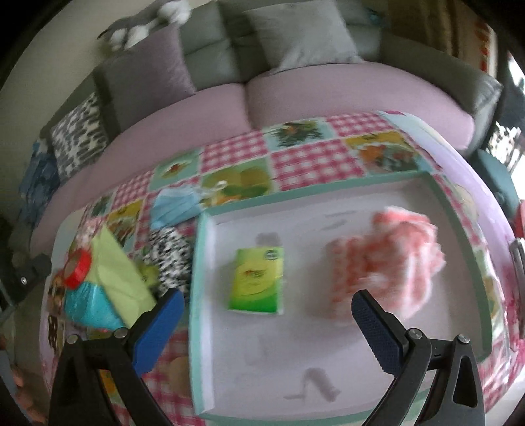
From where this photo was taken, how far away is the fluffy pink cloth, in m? About 0.139 meters.
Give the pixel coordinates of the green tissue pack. (258, 279)
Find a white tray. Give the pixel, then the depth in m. (203, 295), 0.199 meters
